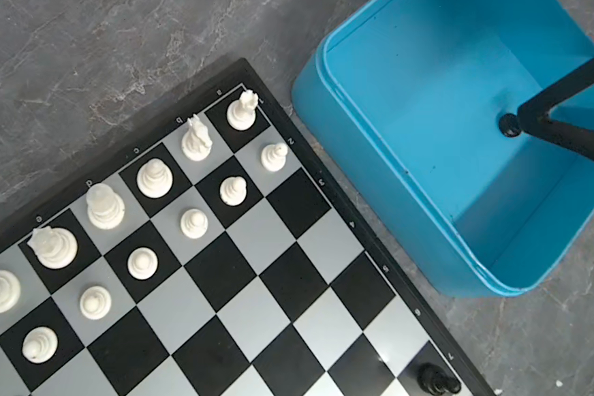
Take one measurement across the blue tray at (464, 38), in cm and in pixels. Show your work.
Physical size: about 19.5 cm
Opposite edges: (372, 207), (585, 35)
Size in pixels = sqrt((585 - 372)^2 + (207 - 35)^2) = 274 px
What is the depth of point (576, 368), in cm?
31.8
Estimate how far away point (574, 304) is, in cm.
33.0
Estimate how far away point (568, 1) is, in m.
0.41
